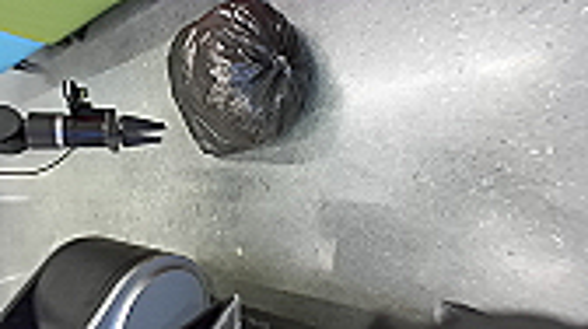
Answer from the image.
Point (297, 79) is 4.1 in above the floor.
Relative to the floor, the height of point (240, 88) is 7.0 in.
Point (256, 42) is 6.5 in above the floor.
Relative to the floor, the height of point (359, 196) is 0.0 in.
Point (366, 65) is 0.0 in above the floor.
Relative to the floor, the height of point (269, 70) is 5.9 in.
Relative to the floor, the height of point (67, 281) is 16.3 in.
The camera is 22.6 in above the floor.
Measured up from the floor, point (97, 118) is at 11.8 in.
